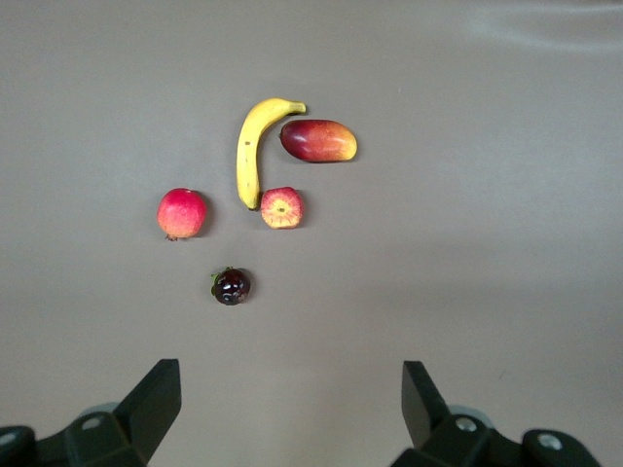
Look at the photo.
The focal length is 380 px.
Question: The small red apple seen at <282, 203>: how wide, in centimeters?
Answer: 6.4 centimeters

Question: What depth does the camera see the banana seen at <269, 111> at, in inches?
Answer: 23.6 inches

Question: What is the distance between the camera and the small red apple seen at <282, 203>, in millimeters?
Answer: 577 millimeters

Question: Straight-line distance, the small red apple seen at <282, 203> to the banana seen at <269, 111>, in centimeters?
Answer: 15.3 centimeters

